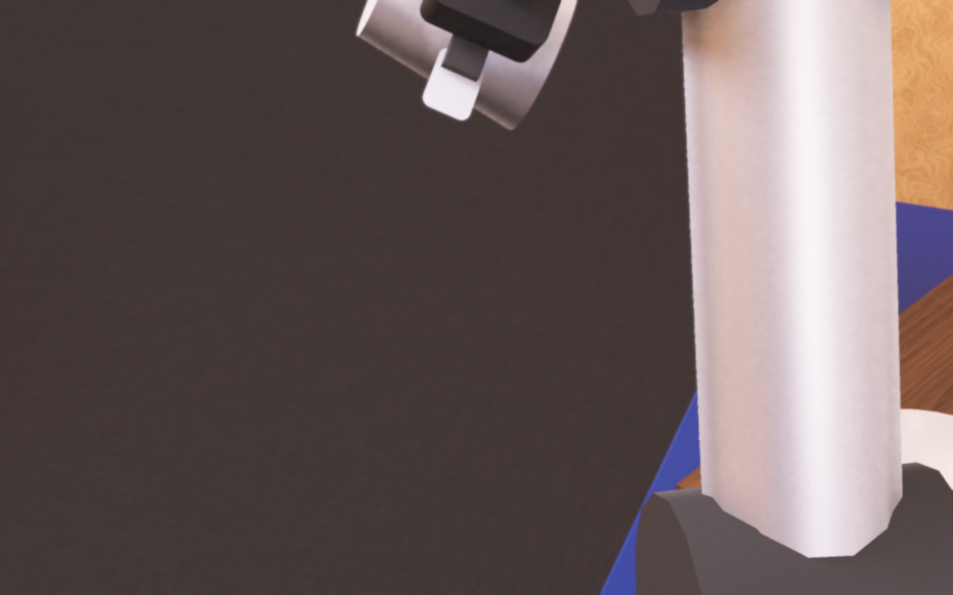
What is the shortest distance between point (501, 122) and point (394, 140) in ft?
7.822

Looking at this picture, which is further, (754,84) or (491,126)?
(491,126)

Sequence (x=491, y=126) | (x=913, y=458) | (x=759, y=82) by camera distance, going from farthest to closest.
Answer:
(x=491, y=126)
(x=913, y=458)
(x=759, y=82)

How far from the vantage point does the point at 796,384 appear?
0.634 meters

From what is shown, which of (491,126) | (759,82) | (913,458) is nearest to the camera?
(759,82)

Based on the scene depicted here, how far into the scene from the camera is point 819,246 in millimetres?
626

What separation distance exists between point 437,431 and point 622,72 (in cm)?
116.0

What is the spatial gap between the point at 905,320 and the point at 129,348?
1863 mm

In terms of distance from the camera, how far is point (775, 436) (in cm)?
63.9

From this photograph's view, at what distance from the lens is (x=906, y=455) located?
1074 millimetres

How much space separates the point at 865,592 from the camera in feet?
2.104

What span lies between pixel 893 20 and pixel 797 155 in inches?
39.07

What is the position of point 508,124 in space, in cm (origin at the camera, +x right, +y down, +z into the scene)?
(1.7, -8.9, 112.1)

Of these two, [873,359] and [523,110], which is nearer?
[873,359]

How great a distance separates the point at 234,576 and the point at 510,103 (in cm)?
148.8

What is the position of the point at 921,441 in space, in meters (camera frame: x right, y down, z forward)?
(0.219, 0.071, 1.074)

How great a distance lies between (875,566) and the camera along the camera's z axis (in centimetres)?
64.4

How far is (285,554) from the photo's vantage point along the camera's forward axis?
2538 millimetres

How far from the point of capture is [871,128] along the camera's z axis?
62.7 centimetres

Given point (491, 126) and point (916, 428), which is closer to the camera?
point (916, 428)

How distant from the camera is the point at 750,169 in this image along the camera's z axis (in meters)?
0.625

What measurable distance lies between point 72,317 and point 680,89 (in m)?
1.187

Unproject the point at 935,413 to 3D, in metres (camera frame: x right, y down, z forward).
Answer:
(0.226, 0.057, 1.074)
